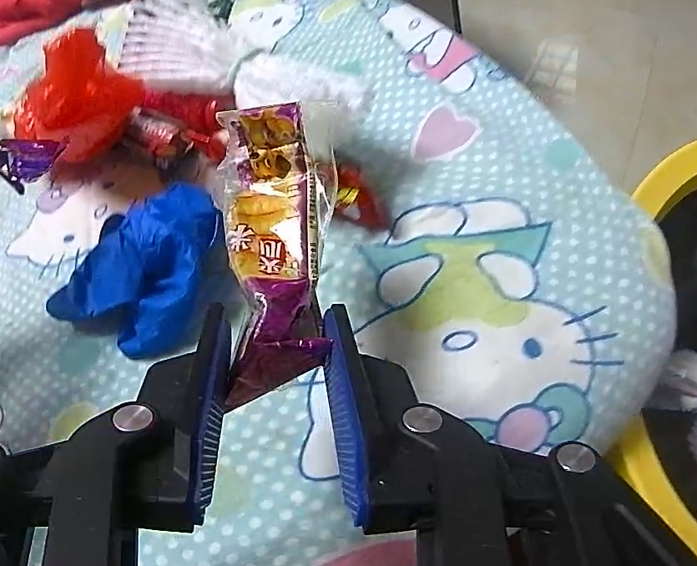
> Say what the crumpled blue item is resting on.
The crumpled blue item is resting on a light teal cloth with white dots and cartoon cats.
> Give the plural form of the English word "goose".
The plural of "goose" is "geese".
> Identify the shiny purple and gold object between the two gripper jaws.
It is an empty-looking plastic snack wrapper with Chinese characters printed on it.
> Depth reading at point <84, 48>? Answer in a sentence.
Seen from the camera, point <84, 48> lies at a depth of 18.0 cm.
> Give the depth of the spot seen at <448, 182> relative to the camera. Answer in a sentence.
The image puts the spot seen at <448, 182> at a depth of 20.1 cm.
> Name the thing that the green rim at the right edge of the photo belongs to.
The rim at the right edge is yellow, not green, and it belongs to a round container with a dark inside.
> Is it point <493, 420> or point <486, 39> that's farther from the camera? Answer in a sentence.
Comparing point <493, 420> with point <486, 39>, the object at greater depth is point <486, 39>.
